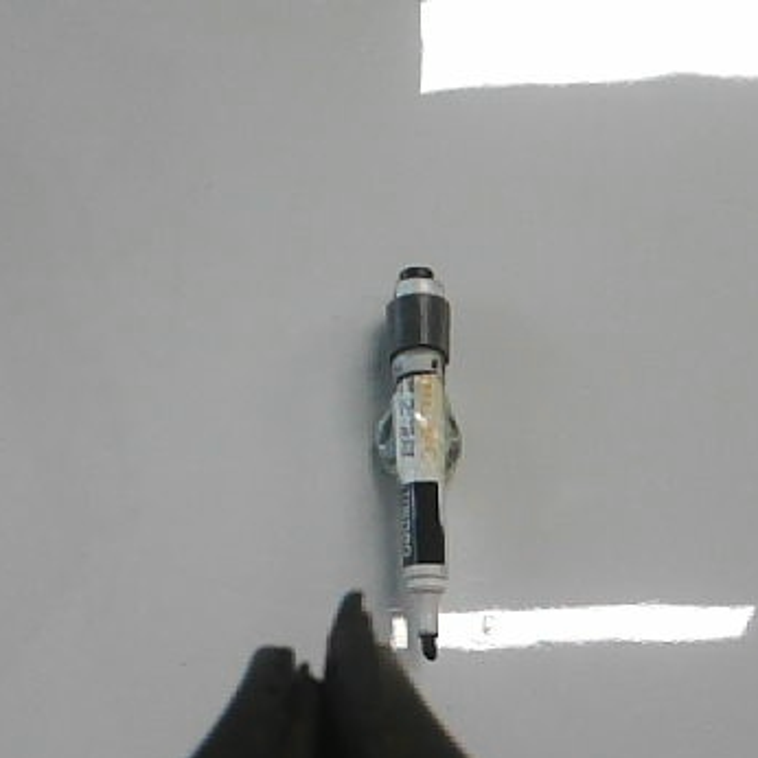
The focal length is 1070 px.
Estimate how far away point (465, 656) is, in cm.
36.8
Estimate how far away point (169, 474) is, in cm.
37.9
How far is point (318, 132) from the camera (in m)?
0.401
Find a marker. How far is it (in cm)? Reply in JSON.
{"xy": [421, 443], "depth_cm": 35.3}
